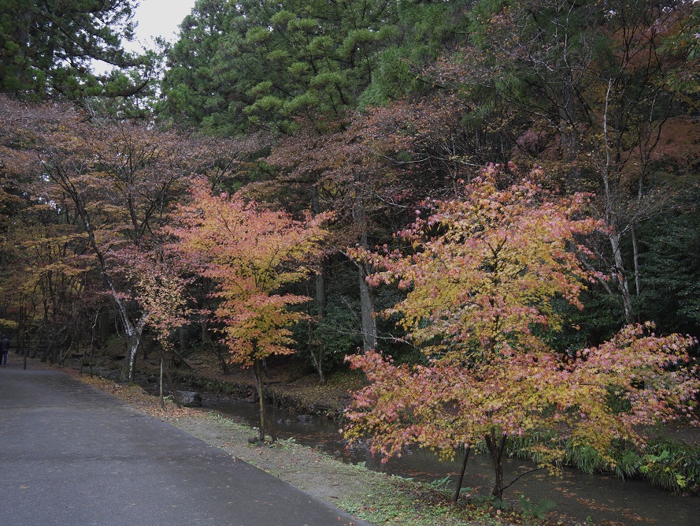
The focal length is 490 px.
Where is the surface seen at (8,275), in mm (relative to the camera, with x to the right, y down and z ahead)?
(-18041, 664, 26375)

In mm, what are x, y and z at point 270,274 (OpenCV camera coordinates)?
(-1578, 219, 9836)

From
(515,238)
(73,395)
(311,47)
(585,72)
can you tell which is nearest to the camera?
(515,238)

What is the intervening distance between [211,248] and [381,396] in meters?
5.21

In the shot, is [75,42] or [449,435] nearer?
[449,435]

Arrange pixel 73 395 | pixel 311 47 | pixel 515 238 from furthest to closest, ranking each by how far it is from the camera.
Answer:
pixel 311 47 > pixel 73 395 > pixel 515 238

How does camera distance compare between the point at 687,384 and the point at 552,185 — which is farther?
the point at 552,185

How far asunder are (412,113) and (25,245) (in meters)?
18.5

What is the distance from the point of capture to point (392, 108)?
14.1m

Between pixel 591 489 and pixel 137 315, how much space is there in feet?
90.0

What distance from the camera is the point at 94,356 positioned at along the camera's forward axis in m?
29.0

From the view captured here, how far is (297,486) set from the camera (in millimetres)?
6503

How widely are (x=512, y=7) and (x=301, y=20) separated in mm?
10128

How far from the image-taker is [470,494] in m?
7.48

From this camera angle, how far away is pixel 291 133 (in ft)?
64.7

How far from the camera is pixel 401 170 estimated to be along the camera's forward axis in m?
15.6

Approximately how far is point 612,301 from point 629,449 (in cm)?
394

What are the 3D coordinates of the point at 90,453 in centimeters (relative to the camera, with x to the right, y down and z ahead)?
(-388, 284, 746)

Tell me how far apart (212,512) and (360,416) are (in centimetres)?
191

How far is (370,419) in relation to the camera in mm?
5918

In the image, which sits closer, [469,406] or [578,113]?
[469,406]

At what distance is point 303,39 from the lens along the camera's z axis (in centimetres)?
1971

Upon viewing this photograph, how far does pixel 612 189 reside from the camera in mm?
10273
